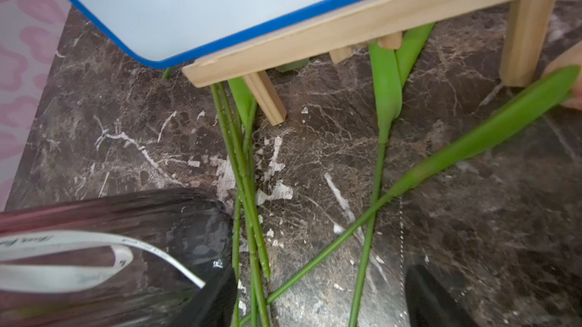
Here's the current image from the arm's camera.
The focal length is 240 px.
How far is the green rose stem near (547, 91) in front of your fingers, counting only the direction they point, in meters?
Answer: Close to 0.065 m.
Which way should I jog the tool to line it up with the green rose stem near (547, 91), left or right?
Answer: Right, as far as I can tell.
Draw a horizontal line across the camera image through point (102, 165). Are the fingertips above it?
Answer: No.
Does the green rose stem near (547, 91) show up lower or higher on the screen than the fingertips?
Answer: In the image, the green rose stem near (547, 91) appears higher than the fingertips.
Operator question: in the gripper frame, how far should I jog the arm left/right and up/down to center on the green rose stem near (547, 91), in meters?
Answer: It's 0.123 m right and 0.056 m up in the gripper's frame.
